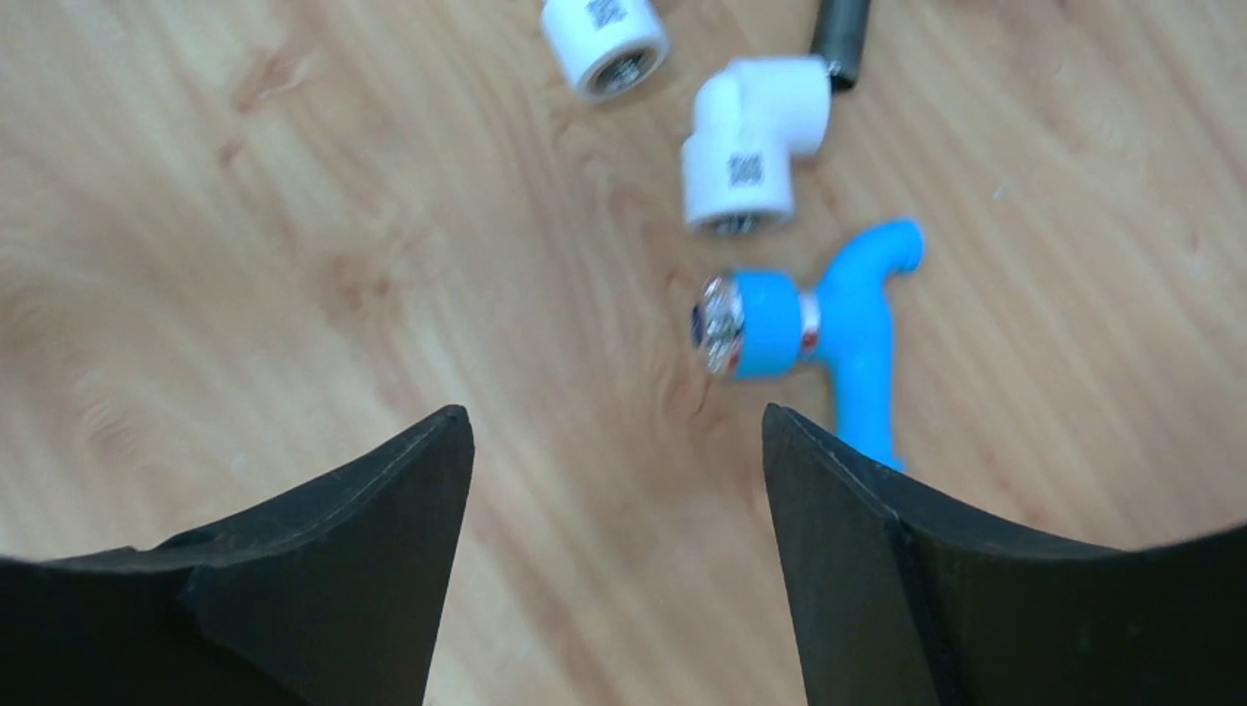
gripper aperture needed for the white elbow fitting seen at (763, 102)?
4.8 cm
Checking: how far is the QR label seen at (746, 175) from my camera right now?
20.5 cm
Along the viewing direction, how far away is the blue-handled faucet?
20.4 cm
